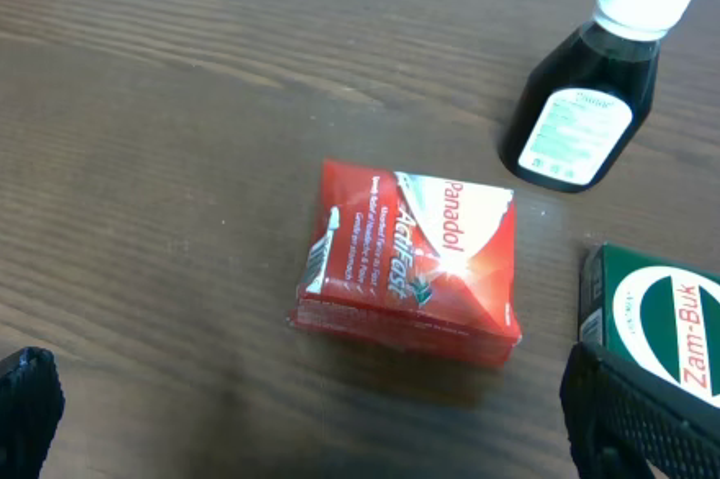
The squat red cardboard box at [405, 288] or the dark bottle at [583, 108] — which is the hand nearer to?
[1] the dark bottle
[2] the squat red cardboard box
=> [2]
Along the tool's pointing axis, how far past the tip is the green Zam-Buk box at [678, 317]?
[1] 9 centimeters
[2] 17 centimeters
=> [1]
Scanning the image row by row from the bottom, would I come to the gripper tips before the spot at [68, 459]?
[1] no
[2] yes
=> [1]
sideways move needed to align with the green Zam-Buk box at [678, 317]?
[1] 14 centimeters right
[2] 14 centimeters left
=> [1]
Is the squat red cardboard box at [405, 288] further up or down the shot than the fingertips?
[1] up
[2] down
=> [1]
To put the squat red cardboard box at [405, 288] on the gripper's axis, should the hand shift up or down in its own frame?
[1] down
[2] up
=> [1]
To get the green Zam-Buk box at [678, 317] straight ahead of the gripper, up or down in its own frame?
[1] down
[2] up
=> [1]
